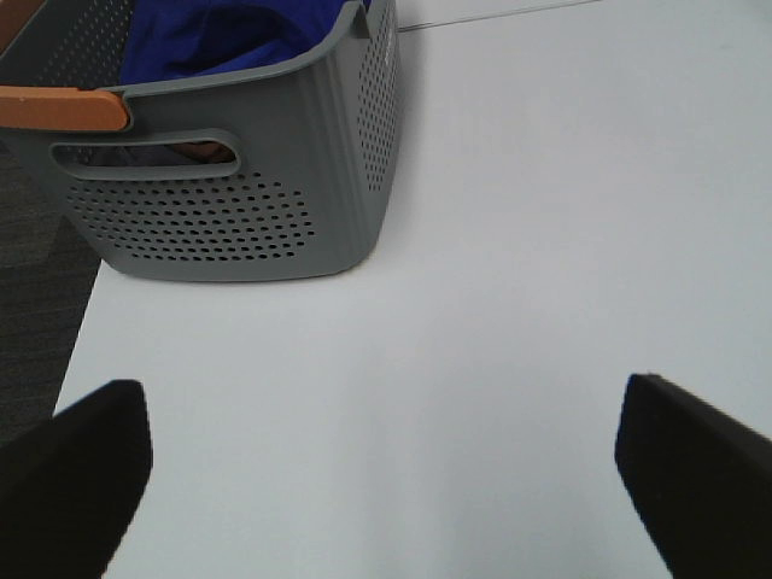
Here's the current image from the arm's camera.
How far should I advance the hand so its fingertips are level with the grey perforated basket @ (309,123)? Answer in centimetres. Tell me briefly. -> Approximately 25.4 centimeters.
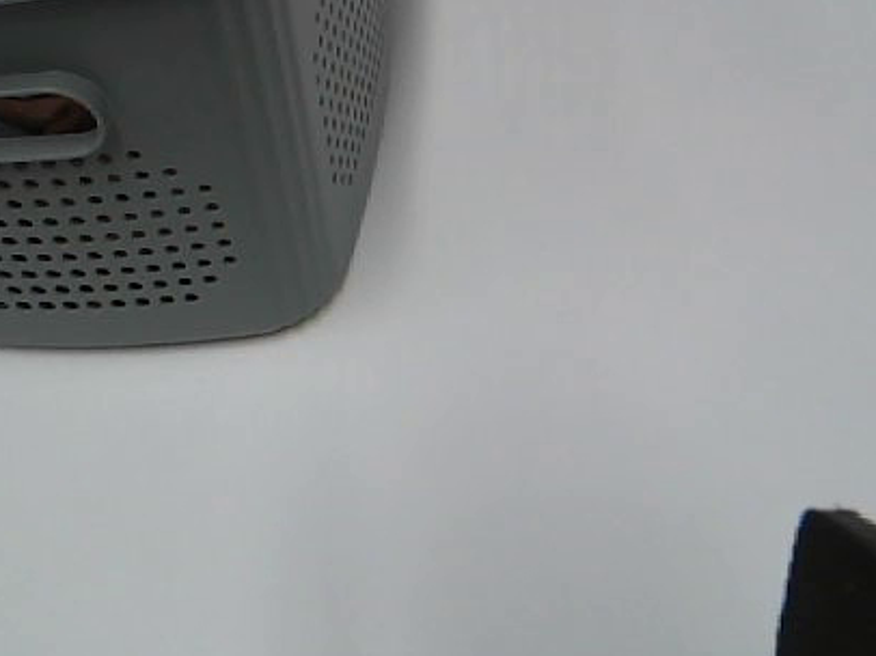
How far should I advance the hand so its fingertips are level with the grey perforated basket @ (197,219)? Answer in centimetres. Tell me briefly. -> Approximately 28.7 centimeters.
